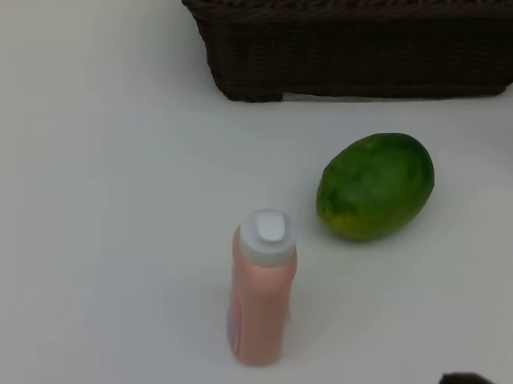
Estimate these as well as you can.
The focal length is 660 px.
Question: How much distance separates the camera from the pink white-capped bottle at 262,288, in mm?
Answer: Depth: 330 mm.

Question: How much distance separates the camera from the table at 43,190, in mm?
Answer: Depth: 485 mm.

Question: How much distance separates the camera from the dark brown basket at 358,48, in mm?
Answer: Depth: 489 mm.

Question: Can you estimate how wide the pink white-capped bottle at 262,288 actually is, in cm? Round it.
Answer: 3 cm

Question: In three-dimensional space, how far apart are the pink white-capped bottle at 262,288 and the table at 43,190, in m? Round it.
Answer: I get 0.22 m.

